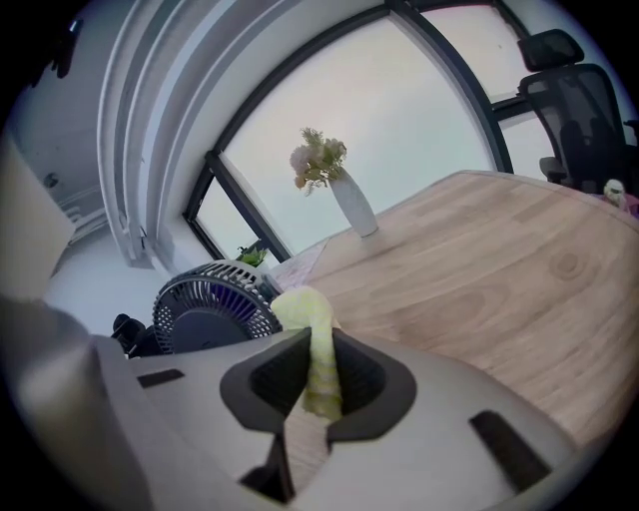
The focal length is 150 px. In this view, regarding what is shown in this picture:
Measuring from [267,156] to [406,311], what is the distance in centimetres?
121.2

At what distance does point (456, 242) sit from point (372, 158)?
2.632 ft

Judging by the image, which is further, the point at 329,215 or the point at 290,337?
the point at 329,215

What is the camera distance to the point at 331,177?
36.6cm

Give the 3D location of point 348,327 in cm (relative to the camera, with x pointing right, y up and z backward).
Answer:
(3.5, -9.7, -18.9)

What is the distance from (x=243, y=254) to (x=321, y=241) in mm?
1160

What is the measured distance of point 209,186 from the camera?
1151mm

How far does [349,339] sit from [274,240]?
3.985 ft

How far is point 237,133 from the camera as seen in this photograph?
0.877 m

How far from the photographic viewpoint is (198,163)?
3.095 feet

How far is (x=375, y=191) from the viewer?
862mm

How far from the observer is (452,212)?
0.247 meters

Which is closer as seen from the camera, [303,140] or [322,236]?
[303,140]

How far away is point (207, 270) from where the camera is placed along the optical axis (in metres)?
0.138

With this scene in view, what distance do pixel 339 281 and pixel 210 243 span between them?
1892 millimetres

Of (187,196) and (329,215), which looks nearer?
(329,215)

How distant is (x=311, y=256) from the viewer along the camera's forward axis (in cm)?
57.1

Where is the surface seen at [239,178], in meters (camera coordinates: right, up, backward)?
(-0.687, 0.635, -1.064)

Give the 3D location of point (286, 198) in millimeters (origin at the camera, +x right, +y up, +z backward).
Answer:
(-277, 431, -1073)

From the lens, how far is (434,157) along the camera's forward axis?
649 millimetres

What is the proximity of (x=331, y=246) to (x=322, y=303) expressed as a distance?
427 mm

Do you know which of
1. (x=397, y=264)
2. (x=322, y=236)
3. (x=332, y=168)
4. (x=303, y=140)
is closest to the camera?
(x=397, y=264)

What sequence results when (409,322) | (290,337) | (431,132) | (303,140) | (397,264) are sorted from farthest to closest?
(303,140)
(431,132)
(397,264)
(409,322)
(290,337)

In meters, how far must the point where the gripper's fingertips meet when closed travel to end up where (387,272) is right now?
0.173

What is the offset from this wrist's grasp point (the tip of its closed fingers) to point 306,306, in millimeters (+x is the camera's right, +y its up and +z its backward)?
(-6, 14, -4)

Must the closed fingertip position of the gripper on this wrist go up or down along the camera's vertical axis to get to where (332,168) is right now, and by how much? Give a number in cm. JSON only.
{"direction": "up", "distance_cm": 27.2}

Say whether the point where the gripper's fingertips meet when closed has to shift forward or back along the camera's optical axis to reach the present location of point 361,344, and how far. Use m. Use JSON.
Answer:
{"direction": "back", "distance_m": 0.028}
